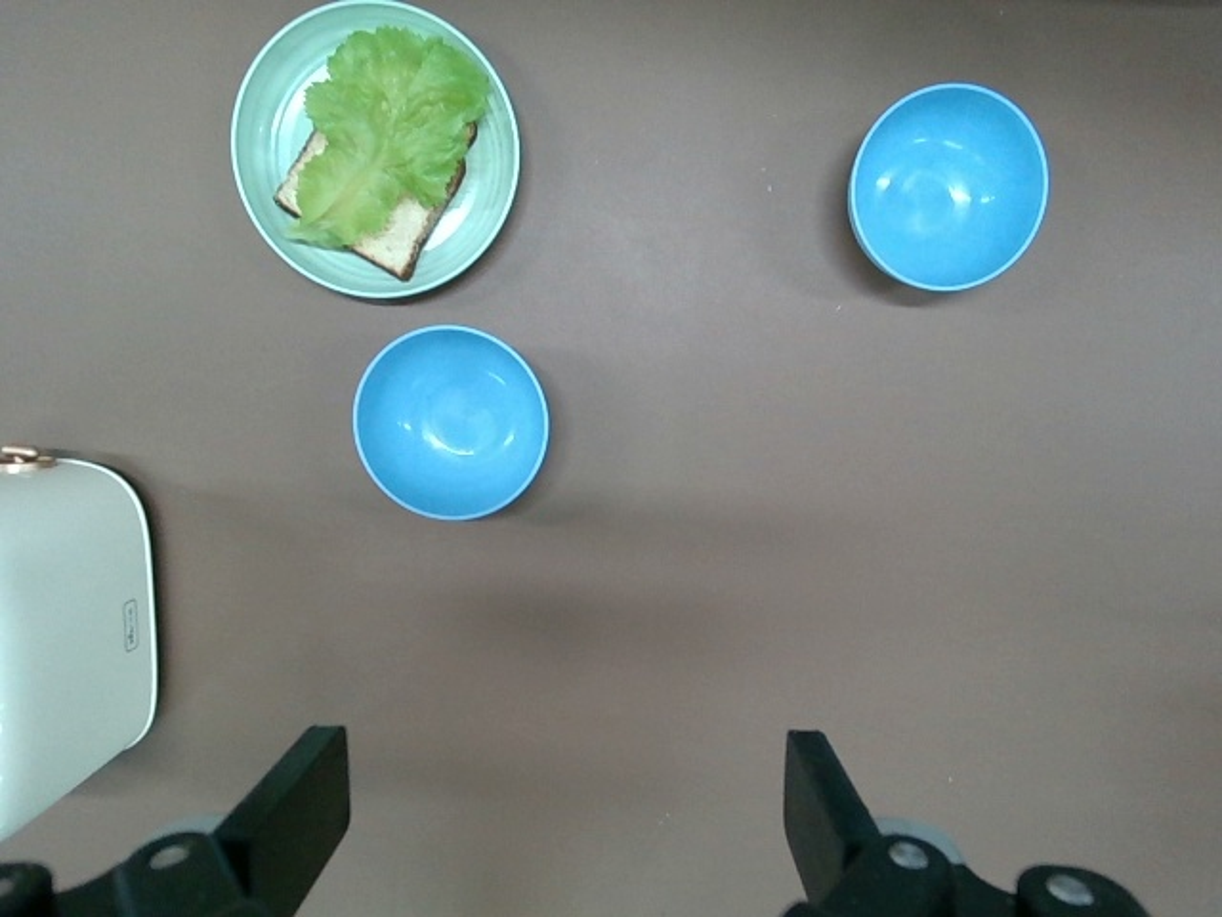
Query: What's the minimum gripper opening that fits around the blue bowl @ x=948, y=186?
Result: About 13.0 centimetres.
